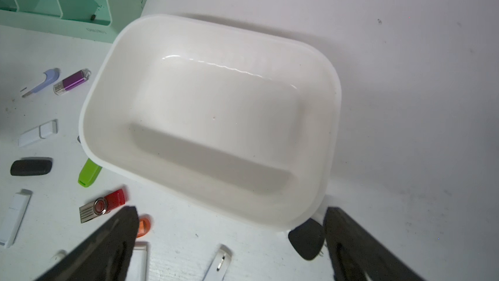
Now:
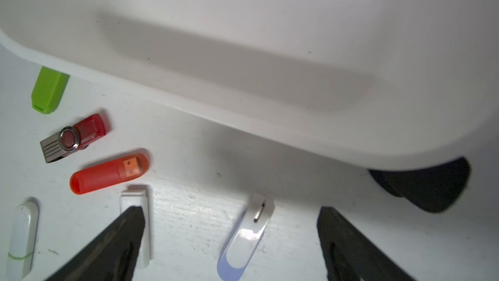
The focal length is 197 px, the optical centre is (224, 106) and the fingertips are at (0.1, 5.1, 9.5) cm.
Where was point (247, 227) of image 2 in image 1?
[212, 275]
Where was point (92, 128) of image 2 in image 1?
[116, 199]
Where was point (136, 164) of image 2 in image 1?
[142, 225]
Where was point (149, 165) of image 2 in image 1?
[151, 226]
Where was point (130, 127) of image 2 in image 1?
[141, 198]
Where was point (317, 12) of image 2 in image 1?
[258, 132]
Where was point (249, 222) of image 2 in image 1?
[214, 271]
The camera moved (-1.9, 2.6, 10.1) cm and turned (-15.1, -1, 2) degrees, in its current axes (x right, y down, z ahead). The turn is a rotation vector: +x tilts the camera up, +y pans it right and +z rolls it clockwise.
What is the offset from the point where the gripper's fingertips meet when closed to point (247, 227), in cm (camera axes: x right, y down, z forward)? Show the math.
In image 1: (212, 275)
Lens distortion: small, but non-square pixels can throw off triangulation
Depth: about 14.0 cm
Right of the camera: about 1.7 cm
Down from the camera: about 8.1 cm
Offset = (right, down, depth) - fingertips = (1.7, 8.1, 14.0) - (0.1, 5.1, 9.5) = (1.6, 3.0, 4.5) cm
Between the fingers? no
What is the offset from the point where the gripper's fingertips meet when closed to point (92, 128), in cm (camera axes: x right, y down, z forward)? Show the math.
In image 1: (116, 199)
Lens distortion: small
Without the rotation = (116, 199) rotated by (15.1, 1, -2) degrees = (131, 144)
Shift in x = 131 - 92 = 39 px
Pixels from centre = 131 - 224 = -93 px
Depth = (focal length * move right - pixels from centre * move ahead) / shift = (197 * (-1.9) - (-93) * 10.1) / 39 = (-374.3 - (-939.3)) / 39 = 565 / 39 = 14.5 cm
Right of the camera = (x - centre x) * depth / focal length = (92 - 224) * 14.5 / 197 = -9.7 cm
Down from the camera = (y - centre y) * depth / focal length = (128 - 106) * 14.5 / 197 = 1.6 cm
Offset = (right, down, depth) - fingertips = (-9.7, 1.6, 14.5) - (0.1, 5.1, 9.5) = (-9.8, -3.5, 5.0) cm
Between the fingers? no
